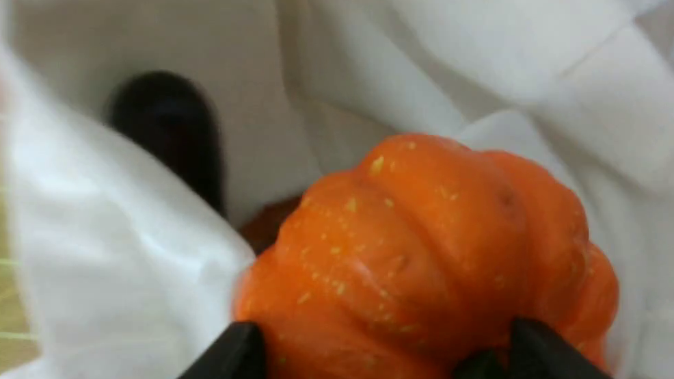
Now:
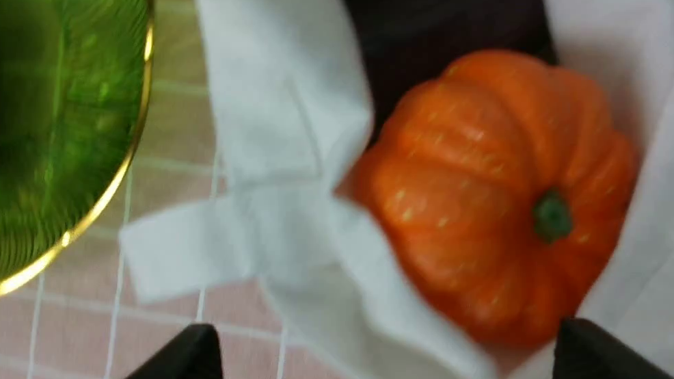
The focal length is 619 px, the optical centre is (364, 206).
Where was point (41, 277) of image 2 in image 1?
out of view
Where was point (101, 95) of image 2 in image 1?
out of view
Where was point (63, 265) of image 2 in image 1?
out of view
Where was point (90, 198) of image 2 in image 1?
out of view
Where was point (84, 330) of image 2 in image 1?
out of view
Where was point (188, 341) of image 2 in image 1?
on the gripper
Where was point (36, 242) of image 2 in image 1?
out of view
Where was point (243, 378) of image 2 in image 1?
out of view
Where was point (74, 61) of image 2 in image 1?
out of view
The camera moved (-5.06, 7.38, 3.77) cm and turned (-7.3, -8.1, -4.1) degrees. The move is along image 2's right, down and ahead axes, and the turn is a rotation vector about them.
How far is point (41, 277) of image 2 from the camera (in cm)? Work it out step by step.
In image 1: out of view, so can't triangulate
Depth by eye ≈ 34.7 cm
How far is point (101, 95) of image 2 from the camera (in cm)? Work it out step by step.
In image 1: out of view, so can't triangulate
Depth by eye ≈ 32.6 cm
